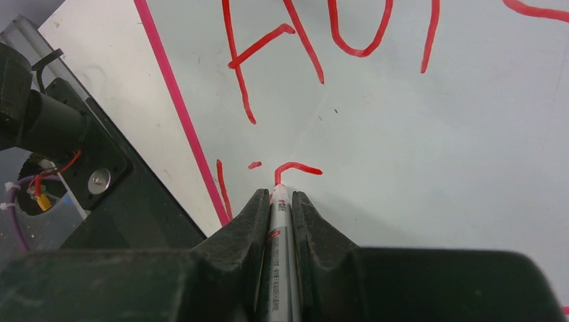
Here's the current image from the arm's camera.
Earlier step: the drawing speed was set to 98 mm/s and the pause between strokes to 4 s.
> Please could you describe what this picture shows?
A dark gripper holds a slim, light-coloured tool at the end of a red stroke on a white surface, with other red marks above, a straight pinkish-red line to the left, and dark equipment with wires at the left edge.
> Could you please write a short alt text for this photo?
A dark gripper holds a slim, light-coloured pen-like tool against a white surface marked with red strokes.
> How far is the surface at (x=338, y=65) away from the point located at (x=277, y=268) (cm)?
10.0
> Can you see whether the surface at (x=349, y=183) or the surface at (x=286, y=294) is farther from the camera?
surface at (x=349, y=183)
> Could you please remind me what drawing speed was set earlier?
98 mm/s
> please estimate depth for the point located at (x=277, y=268)
Measure in cm.
8.9
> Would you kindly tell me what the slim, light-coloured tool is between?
The dark gripper fingers
